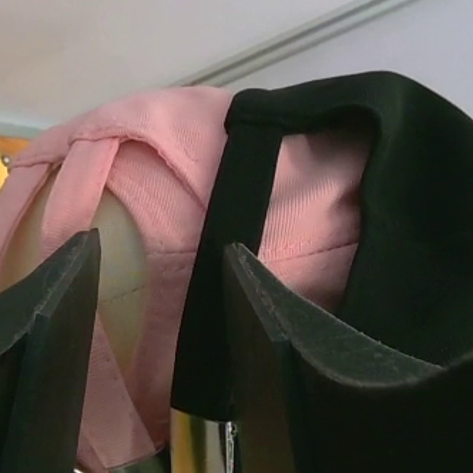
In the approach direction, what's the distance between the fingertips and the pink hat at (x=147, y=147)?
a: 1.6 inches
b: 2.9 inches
a
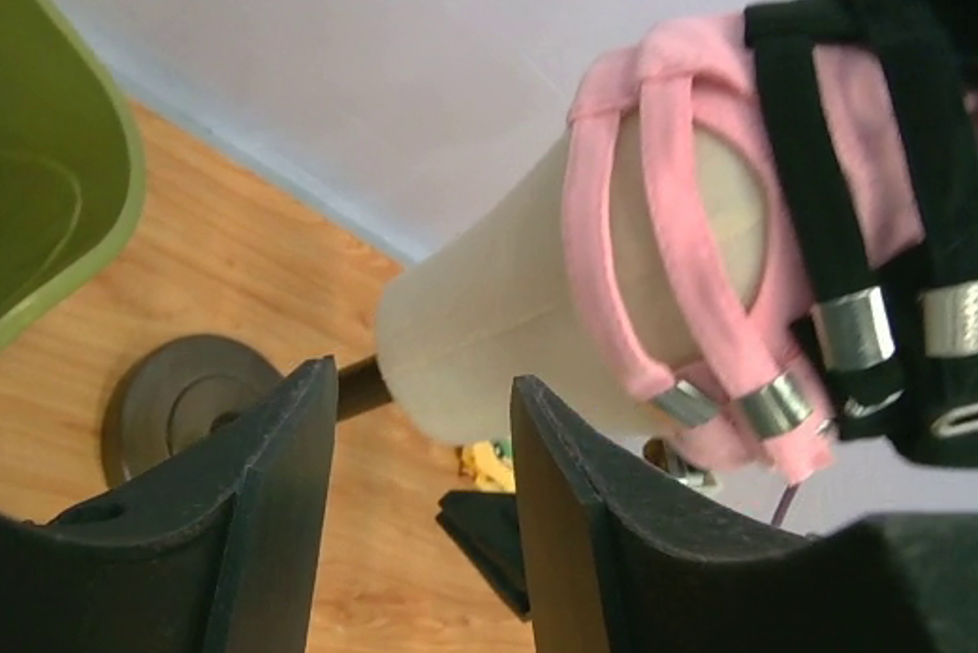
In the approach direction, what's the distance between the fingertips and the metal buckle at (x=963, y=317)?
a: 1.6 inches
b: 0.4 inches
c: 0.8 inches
a
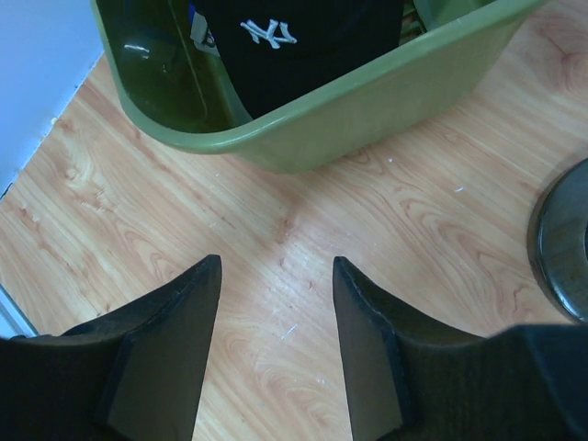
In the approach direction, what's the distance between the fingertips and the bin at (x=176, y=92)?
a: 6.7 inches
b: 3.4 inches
a
